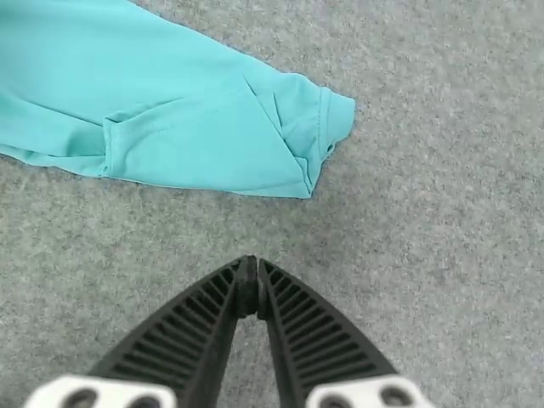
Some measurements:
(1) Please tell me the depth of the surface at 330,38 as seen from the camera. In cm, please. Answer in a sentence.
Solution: Seen from the camera, the surface at 330,38 lies at a depth of 35.6 cm.
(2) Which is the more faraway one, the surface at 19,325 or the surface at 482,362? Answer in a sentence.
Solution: Of the pair the surface at 19,325 and the surface at 482,362, the one farther out is the surface at 482,362.
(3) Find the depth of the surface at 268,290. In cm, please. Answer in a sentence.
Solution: The camera sees the surface at 268,290 at a depth of 11.9 cm.
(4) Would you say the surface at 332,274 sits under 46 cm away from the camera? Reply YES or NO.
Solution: YES.
